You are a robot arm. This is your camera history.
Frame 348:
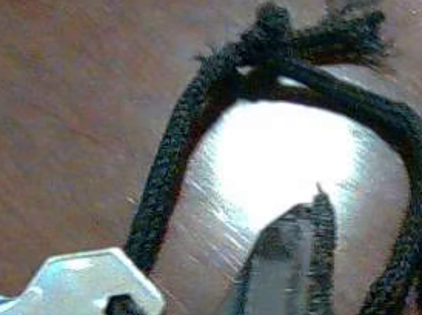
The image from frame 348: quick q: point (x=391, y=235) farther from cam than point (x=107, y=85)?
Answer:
No.
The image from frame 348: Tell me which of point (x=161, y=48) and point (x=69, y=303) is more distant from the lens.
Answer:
Point (x=161, y=48).
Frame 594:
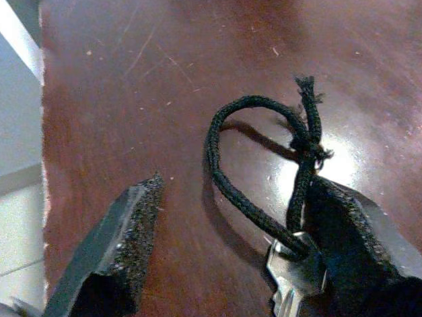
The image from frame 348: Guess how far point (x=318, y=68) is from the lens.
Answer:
~12.8 centimetres.
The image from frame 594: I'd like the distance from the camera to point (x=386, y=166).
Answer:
~11.1 centimetres.
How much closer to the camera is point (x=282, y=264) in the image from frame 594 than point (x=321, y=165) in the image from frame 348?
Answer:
2.6 centimetres.
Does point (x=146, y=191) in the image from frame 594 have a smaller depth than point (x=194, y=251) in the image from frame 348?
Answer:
Yes.
